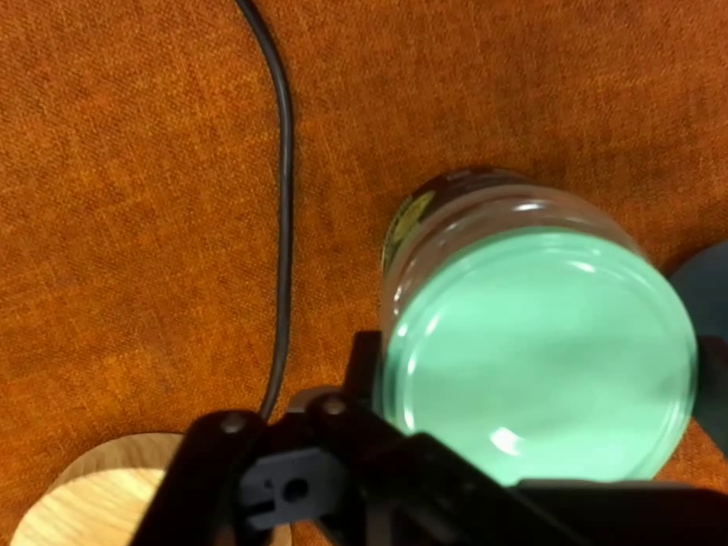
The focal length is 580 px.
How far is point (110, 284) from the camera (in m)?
0.259
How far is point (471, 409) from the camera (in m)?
0.153
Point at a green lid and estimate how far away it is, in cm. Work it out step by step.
Position in the image: (543, 350)
Edges: (420, 290), (684, 429)
Apparent span = √((684 - 420)² + (429 - 290)²) = 298 px
True span ≈ 8.2 cm
Depth = focal length · true span / apparent span = 580 · 8.2 / 298 = 16.0 cm
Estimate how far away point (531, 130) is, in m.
0.249
